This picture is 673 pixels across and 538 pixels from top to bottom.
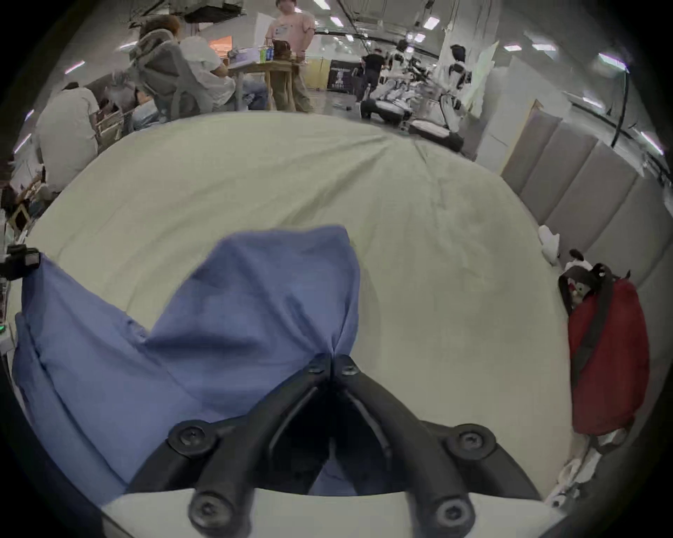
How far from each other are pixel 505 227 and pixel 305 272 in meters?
0.406

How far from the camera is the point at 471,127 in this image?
1961 mm

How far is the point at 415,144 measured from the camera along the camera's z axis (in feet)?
1.641

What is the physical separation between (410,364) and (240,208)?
0.243 m

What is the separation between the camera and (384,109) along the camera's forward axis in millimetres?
2424

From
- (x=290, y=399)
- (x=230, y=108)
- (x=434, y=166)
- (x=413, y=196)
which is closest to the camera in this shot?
(x=290, y=399)

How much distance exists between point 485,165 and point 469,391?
298.8 centimetres

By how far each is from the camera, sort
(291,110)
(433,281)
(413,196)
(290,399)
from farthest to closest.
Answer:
(291,110) > (413,196) > (433,281) > (290,399)

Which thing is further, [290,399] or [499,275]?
[499,275]

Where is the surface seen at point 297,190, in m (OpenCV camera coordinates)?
(-0.052, -0.105, 0.250)

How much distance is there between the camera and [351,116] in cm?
262.9

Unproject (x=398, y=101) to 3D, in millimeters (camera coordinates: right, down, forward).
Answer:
(1094, -2978, 2606)

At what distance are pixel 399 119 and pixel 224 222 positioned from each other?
348.5 centimetres

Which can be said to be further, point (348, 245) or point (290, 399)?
point (348, 245)

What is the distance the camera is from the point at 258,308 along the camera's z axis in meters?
0.130

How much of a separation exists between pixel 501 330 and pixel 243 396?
253mm

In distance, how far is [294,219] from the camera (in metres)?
0.216

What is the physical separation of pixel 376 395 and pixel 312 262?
0.358 ft

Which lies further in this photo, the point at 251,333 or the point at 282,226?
the point at 282,226

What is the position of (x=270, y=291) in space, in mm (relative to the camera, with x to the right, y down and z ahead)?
(-47, 16, 134)

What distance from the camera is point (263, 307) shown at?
13.0 cm

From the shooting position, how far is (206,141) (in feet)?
1.156

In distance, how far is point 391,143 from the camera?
45.3 centimetres
